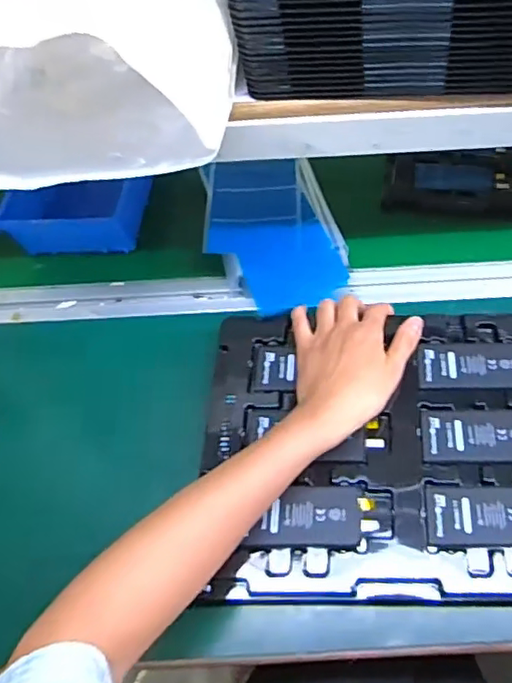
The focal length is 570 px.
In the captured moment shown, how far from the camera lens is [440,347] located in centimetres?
50.6

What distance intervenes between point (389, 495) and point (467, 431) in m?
0.084

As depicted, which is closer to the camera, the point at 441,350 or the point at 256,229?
the point at 441,350

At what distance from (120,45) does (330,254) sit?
0.309m

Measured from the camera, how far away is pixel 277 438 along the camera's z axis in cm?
45.0

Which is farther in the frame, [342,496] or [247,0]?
[342,496]

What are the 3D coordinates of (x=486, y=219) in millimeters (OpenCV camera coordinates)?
(271, -142, 621)

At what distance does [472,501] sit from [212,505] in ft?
0.650

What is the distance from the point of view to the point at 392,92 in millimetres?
393

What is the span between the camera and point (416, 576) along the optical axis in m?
0.434

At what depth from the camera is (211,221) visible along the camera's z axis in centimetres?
60.8

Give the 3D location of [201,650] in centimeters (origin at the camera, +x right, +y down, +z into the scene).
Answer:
(-3.4, 23.1, 49.2)

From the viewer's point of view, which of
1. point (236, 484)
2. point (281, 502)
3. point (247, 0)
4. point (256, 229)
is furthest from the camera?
point (256, 229)

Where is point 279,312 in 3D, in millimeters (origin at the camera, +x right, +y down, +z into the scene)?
(26, -30, 547)

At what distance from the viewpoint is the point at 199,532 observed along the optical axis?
42.0 cm

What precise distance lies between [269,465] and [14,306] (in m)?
0.364

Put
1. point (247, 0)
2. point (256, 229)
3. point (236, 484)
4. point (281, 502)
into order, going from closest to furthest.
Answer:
point (247, 0) → point (236, 484) → point (281, 502) → point (256, 229)

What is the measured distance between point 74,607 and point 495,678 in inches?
33.74

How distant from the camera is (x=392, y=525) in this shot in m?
0.451

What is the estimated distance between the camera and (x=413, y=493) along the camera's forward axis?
1.495ft

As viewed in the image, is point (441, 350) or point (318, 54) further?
point (441, 350)

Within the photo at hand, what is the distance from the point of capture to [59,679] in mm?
360

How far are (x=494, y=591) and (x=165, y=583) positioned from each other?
0.230 m
